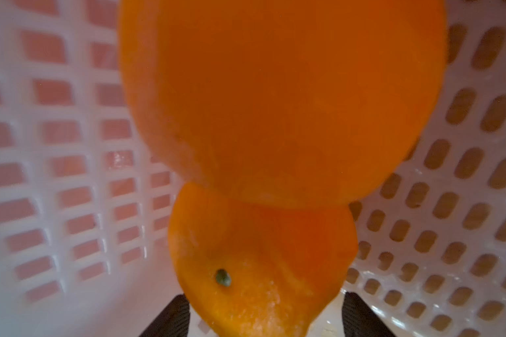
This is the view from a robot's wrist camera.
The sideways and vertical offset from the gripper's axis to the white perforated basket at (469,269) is 7.8 centimeters to the right and 2.1 centimeters up.
